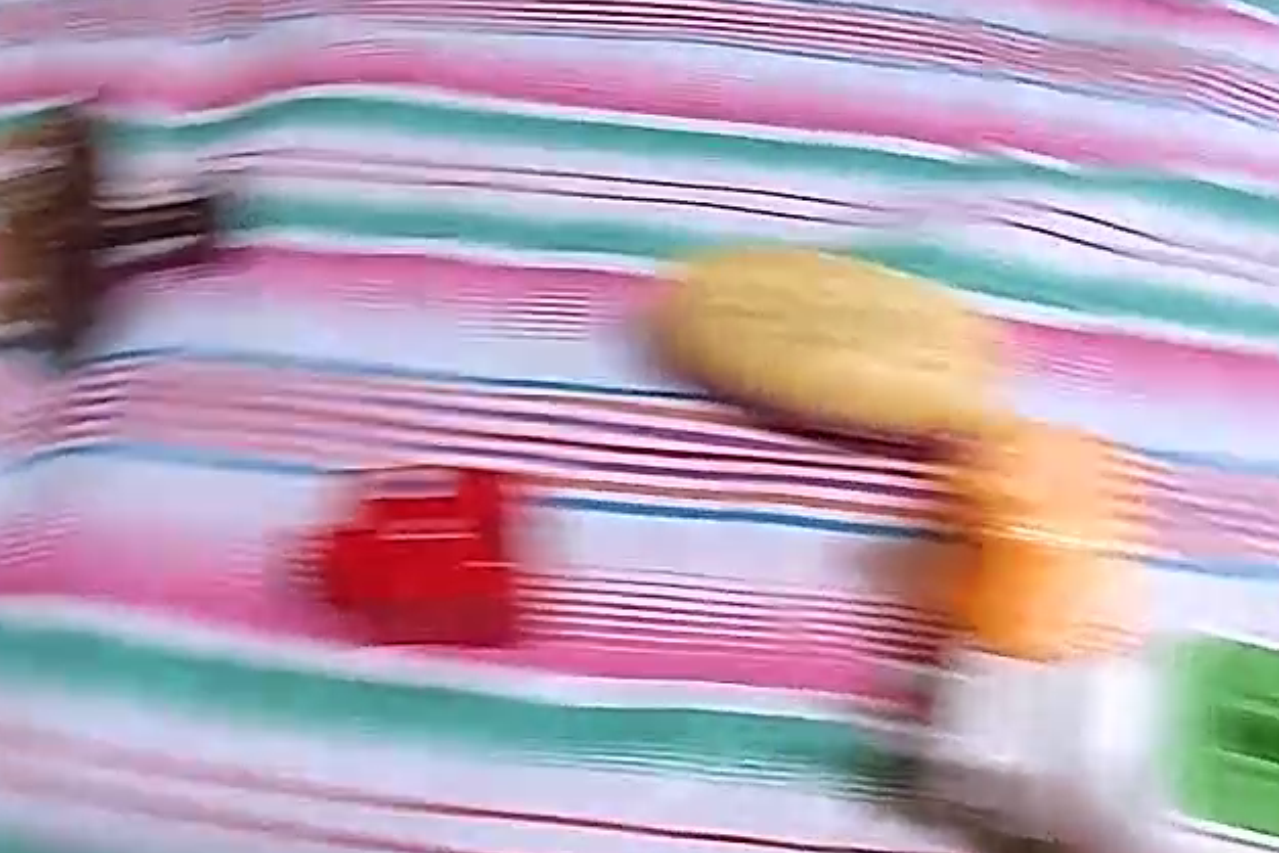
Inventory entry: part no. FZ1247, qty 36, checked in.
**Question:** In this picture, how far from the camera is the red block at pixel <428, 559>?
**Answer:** The camera is 224mm from the red block at pixel <428, 559>.

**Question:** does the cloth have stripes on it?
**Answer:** Yes, the cloth is striped.

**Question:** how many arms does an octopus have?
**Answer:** eight arms

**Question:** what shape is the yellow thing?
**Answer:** roughly oval

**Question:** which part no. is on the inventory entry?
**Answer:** FZ1247

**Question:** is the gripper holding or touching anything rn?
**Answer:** No gripper is clearly visible, and nothing is clearly being held.

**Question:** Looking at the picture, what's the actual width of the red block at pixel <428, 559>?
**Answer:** 40mm

